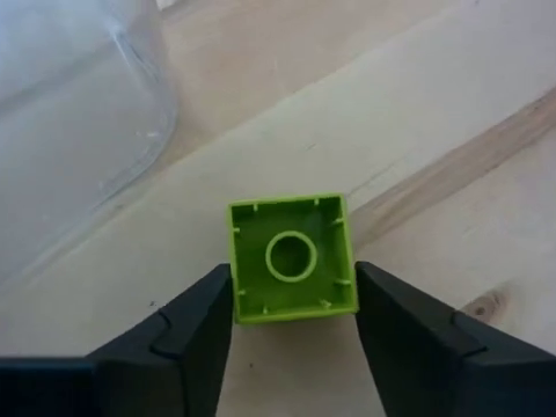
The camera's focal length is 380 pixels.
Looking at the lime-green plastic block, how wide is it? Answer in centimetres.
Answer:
about 3.2 cm
